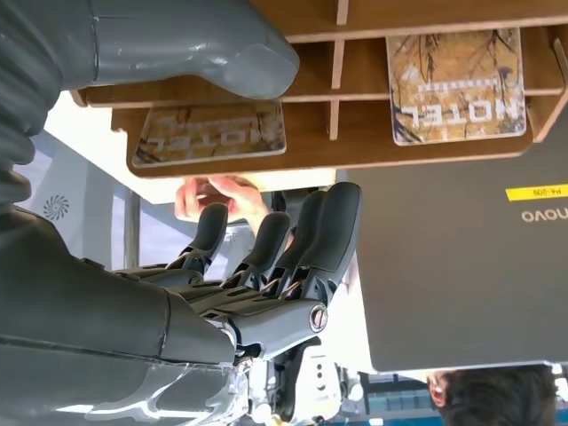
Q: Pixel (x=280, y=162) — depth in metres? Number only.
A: 0.178
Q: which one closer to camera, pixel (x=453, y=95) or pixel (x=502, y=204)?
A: pixel (x=453, y=95)
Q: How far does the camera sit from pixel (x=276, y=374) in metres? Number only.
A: 2.010
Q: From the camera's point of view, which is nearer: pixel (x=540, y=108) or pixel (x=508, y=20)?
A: pixel (x=508, y=20)
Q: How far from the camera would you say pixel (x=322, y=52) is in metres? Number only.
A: 0.161
